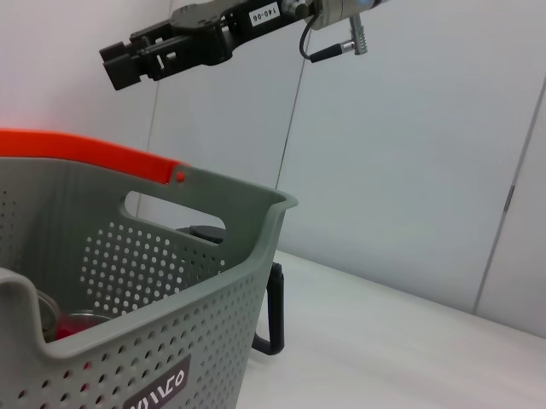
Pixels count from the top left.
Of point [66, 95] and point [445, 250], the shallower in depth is point [66, 95].
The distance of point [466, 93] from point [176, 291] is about 57.2 cm.
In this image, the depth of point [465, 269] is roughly 83.3 cm.
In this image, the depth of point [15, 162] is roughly 44.5 cm.
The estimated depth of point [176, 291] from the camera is 47.4 cm.
